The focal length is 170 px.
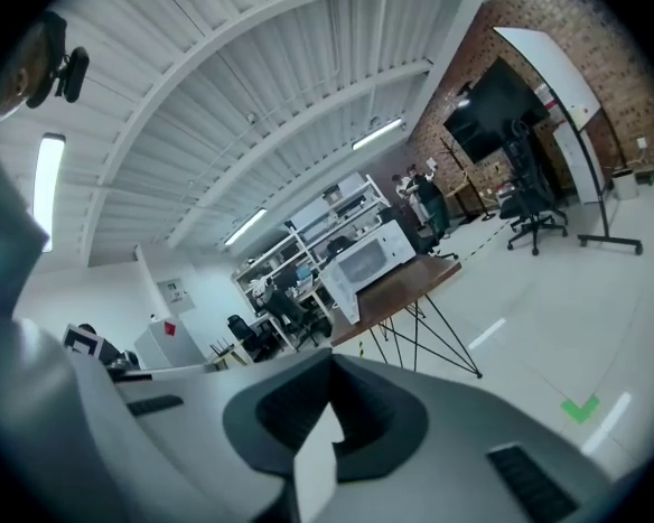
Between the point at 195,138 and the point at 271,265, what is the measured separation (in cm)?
289.3

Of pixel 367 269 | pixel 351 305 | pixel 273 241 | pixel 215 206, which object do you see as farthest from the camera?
pixel 273 241

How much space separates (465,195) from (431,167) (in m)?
1.201

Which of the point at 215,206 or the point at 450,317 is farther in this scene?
the point at 215,206

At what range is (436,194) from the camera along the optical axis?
9.691 ft

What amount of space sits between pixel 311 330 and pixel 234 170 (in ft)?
9.319

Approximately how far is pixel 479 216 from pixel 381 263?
11.045 feet

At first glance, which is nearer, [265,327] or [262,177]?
[262,177]

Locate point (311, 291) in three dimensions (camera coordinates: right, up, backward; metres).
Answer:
(-0.232, -0.464, -2.549)

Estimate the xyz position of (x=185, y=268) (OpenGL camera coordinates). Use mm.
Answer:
(-2646, -126, -2618)

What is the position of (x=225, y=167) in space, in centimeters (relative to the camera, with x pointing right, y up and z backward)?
(-147.4, 136.4, -205.1)

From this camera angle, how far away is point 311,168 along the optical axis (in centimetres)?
349.9

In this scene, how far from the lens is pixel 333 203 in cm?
345.3

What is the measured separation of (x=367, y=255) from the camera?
103.8 centimetres

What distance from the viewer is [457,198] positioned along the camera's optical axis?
3063 mm

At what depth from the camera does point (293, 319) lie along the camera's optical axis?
7.868ft

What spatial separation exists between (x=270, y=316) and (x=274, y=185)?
2636mm

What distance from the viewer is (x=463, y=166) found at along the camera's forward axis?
2.547m

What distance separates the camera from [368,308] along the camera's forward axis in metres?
0.710

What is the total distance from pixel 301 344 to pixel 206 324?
5.434 ft

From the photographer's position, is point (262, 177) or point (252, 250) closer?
point (262, 177)

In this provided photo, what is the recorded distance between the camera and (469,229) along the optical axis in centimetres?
257.3

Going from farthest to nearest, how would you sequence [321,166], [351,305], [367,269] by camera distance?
1. [321,166]
2. [367,269]
3. [351,305]
